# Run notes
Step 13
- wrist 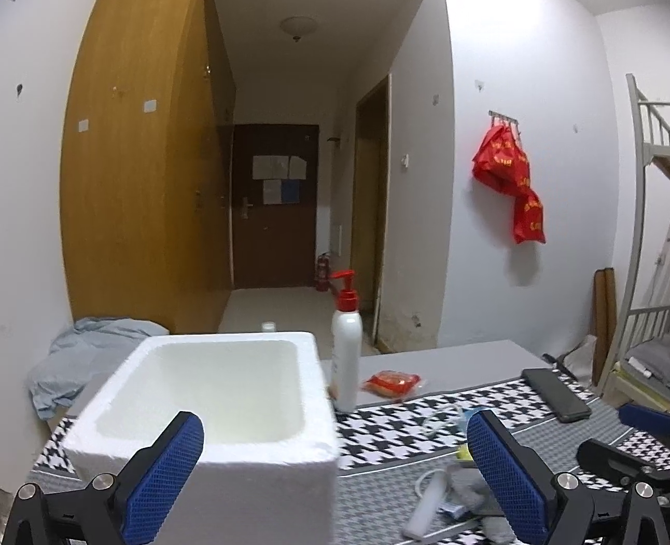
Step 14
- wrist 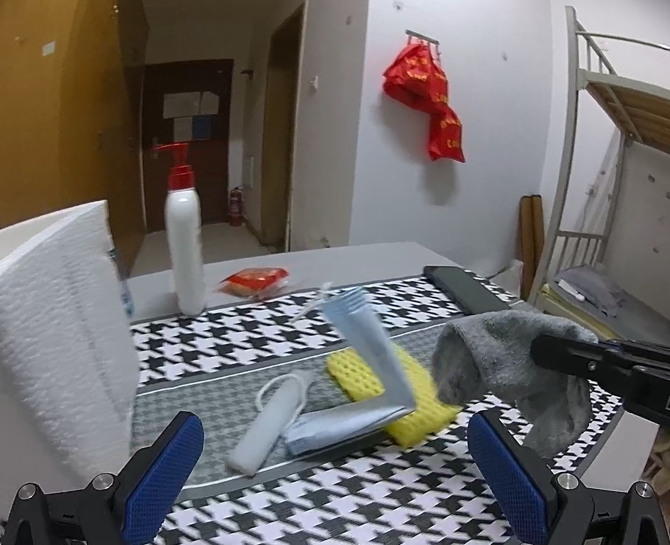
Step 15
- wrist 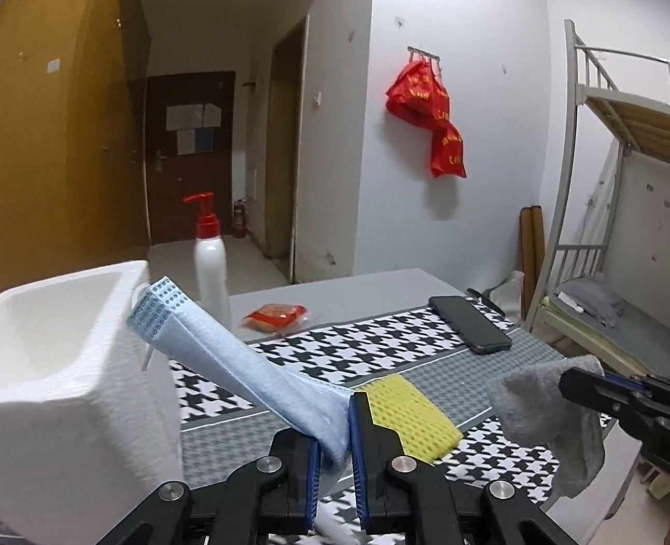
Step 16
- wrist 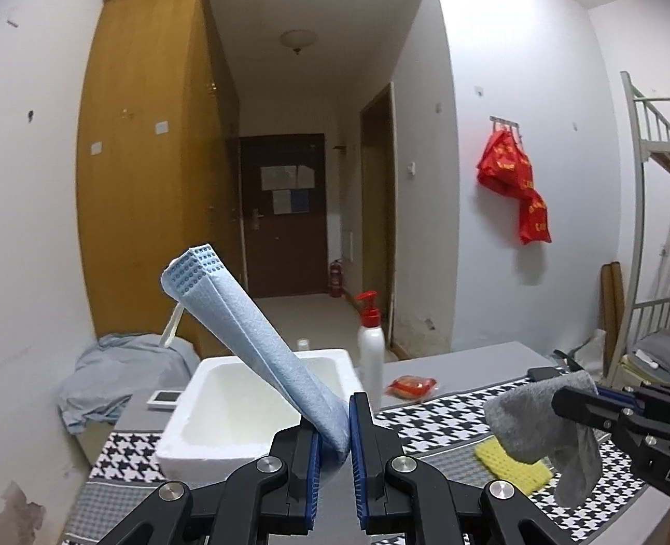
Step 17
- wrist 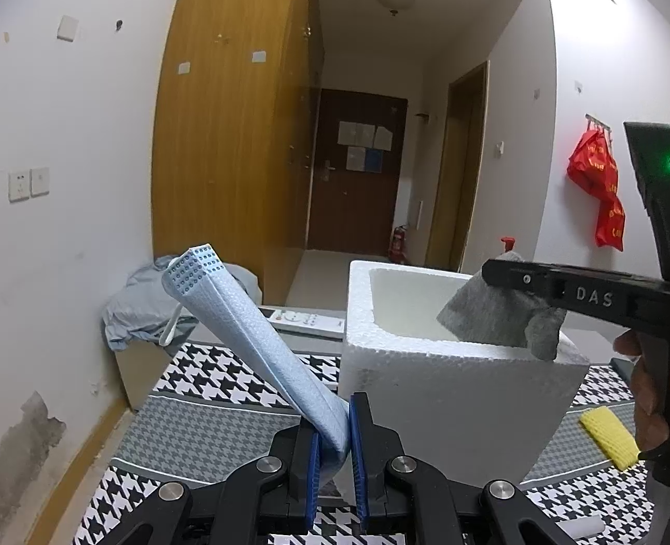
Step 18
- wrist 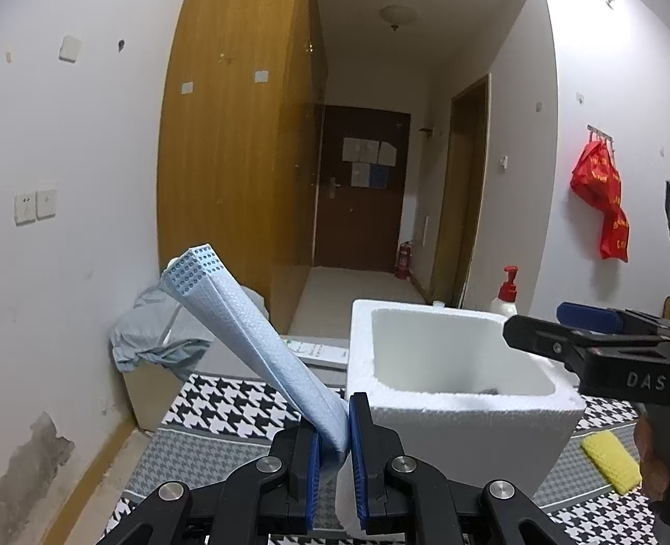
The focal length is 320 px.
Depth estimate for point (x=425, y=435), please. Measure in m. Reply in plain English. Depth: 0.16 m.
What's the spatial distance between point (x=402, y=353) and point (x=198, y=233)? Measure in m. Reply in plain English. Approximately 1.33 m.
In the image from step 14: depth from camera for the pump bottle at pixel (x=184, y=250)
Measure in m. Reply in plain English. About 0.32 m.
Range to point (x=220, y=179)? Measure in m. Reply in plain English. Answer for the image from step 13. Depth: 2.91 m.
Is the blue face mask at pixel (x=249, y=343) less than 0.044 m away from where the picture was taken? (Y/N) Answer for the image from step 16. N
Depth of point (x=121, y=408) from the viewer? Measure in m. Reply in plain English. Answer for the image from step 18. Point (x=121, y=408) sits about 1.06 m away.
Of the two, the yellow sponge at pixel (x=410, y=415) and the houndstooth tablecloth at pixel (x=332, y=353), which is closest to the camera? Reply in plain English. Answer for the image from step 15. The yellow sponge is closer.
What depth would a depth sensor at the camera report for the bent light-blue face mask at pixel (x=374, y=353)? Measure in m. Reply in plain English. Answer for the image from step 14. 0.19 m from the camera.
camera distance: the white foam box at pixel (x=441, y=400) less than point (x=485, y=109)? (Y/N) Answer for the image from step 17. Y
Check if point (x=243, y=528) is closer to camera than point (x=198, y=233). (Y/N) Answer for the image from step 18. Y
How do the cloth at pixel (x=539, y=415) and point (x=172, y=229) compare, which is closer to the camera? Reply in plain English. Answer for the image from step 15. The cloth at pixel (x=539, y=415).
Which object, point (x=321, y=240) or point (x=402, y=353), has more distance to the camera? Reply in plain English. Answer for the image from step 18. Farther: point (x=321, y=240)
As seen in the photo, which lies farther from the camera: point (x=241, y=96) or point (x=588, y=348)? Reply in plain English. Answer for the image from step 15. Point (x=241, y=96) is more distant.
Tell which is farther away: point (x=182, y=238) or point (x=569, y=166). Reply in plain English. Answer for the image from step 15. Point (x=182, y=238) sits farther back.
